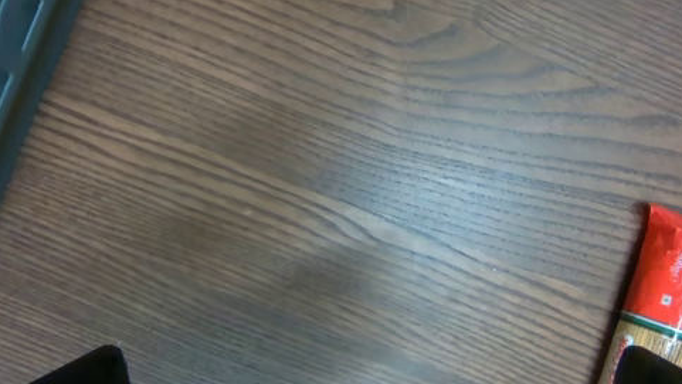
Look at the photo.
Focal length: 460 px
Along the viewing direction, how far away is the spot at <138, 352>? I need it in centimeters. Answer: 25.9 cm
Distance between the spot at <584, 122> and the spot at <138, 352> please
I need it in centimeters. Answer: 29.1 cm
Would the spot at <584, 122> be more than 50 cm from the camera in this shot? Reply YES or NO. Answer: NO
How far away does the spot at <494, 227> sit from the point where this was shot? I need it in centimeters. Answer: 26.6 cm
